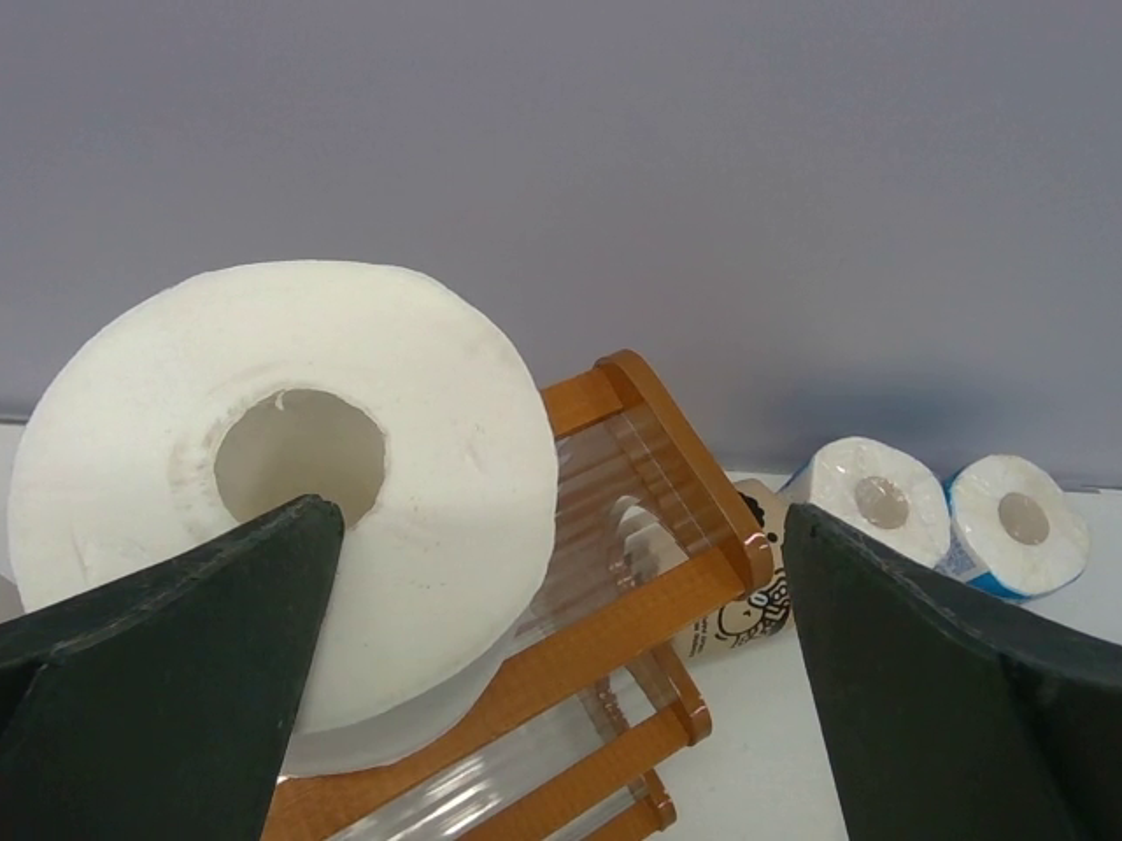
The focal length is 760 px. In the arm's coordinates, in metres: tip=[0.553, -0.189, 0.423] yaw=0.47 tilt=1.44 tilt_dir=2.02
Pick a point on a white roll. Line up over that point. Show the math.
White roll: pixel (295, 377)
Where the gripper would land: (543, 548)
Offset right in the image ≈ -0.057 m
Offset up in the image ≈ 0.031 m
Image right, in the arm's axes = (cos(yaw), sin(yaw)) = (cos(0.47), sin(0.47)) = (0.892, 0.453)
Image up, in the arm's axes = (-sin(yaw), cos(yaw)) = (-0.453, 0.892)
Move = offset right * image right + offset up * image up = -0.057 * (0.892, 0.453) + 0.031 * (-0.453, 0.892) = (-0.065, 0.002) m
New position = tip + move = (0.553, -0.189) + (-0.065, 0.002) = (0.488, -0.187) m
Distance to move = sqrt((-0.065)^2 + 0.002^2) = 0.065 m
Lined up before moving (within 0.02 m)? 0.065 >= 0.02, so no
